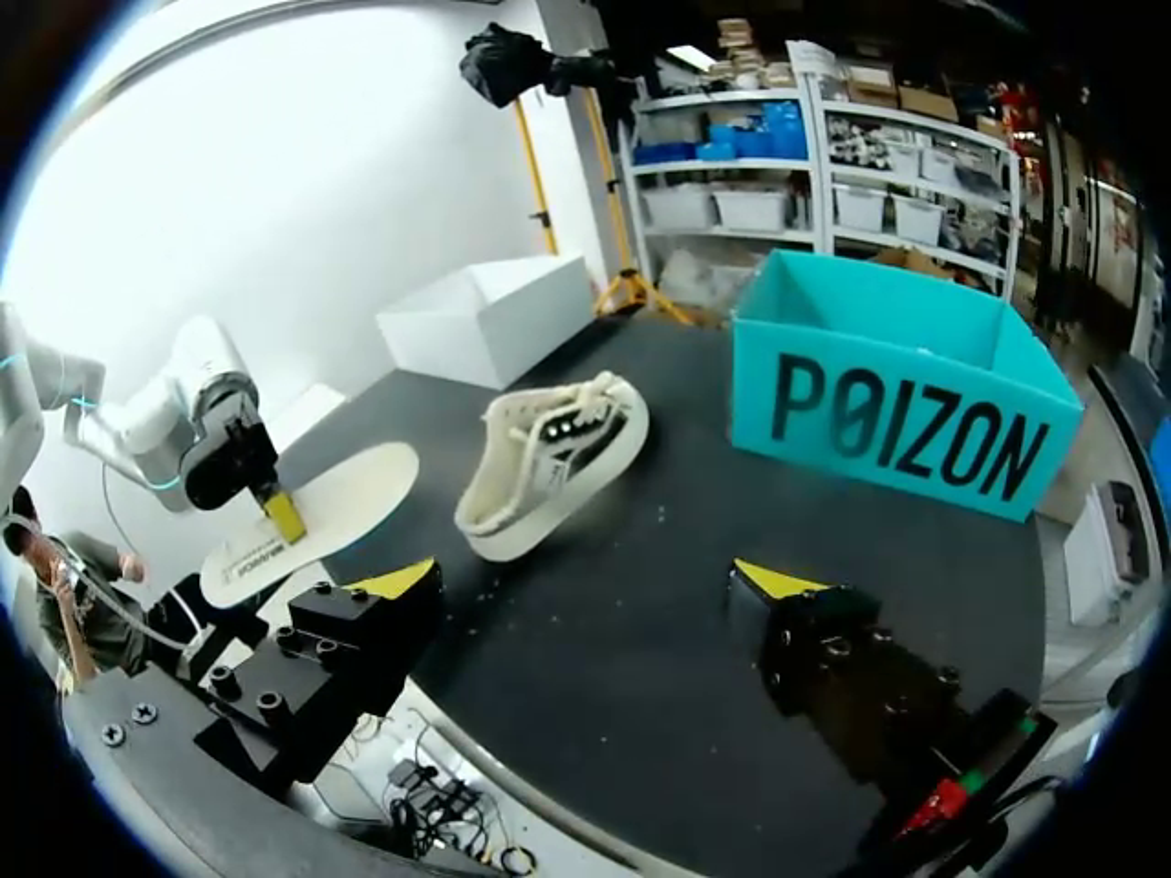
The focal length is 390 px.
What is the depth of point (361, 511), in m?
0.277
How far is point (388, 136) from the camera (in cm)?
119.9
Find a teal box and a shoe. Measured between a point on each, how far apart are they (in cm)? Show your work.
Teal box: at (901, 379), depth ≈ 24.9 cm
Shoe: at (562, 443), depth ≈ 36.8 cm
Gap across the image ≈ 29.7 cm
Depth gap = 36.8 - 24.9 = 11.9 cm
Total distance = √(gap across the image² + depth gap²) = √(29.7² + 11.9²) = 32.0 cm
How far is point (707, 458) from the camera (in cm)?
40.9
